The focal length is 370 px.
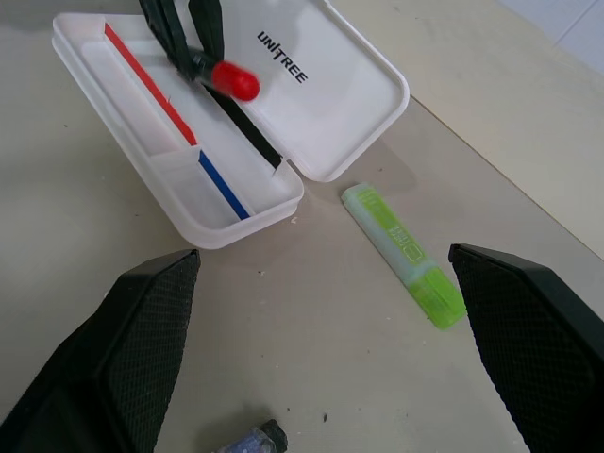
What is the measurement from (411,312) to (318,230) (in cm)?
8.1

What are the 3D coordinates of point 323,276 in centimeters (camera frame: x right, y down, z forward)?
(1.7, 3.2, 23.6)

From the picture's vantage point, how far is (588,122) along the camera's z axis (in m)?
0.386

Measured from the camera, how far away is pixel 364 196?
27.6 centimetres

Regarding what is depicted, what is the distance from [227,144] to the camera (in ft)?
0.864

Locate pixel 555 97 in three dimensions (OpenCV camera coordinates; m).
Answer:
(0.277, -0.137, 0.393)

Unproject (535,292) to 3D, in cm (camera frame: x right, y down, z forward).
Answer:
(4.5, 1.2, 6.9)

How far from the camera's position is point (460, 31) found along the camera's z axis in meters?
0.417

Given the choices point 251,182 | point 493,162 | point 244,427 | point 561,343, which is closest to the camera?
point 561,343

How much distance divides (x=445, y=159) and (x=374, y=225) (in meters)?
0.142

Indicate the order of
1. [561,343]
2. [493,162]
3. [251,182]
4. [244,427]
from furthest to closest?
1. [493,162]
2. [251,182]
3. [244,427]
4. [561,343]

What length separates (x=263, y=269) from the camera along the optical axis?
0.728 ft

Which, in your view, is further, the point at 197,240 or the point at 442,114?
the point at 442,114

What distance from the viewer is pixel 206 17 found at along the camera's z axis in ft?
0.790

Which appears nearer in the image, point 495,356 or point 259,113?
point 495,356

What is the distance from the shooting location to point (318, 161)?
0.269 meters

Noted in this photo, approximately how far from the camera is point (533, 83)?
397 millimetres

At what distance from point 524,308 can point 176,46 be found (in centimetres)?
24.8

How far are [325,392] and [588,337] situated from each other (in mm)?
156

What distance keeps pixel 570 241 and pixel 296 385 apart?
317mm

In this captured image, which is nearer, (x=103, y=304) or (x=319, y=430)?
(x=103, y=304)

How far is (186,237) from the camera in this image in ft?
0.655

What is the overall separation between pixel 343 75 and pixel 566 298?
0.740 ft
